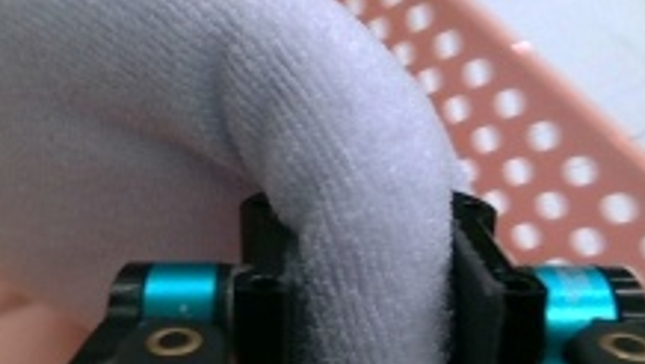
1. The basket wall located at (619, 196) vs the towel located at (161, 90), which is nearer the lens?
towel
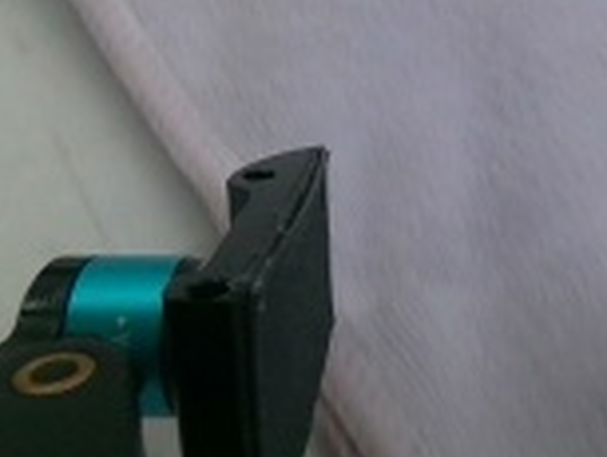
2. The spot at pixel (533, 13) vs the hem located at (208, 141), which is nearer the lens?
hem located at (208, 141)
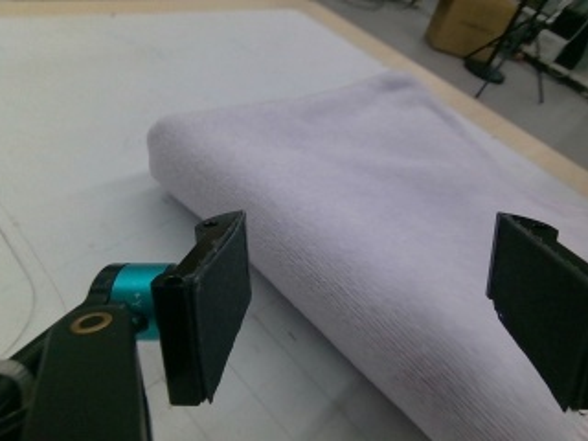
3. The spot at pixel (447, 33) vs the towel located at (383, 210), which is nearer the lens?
towel located at (383, 210)
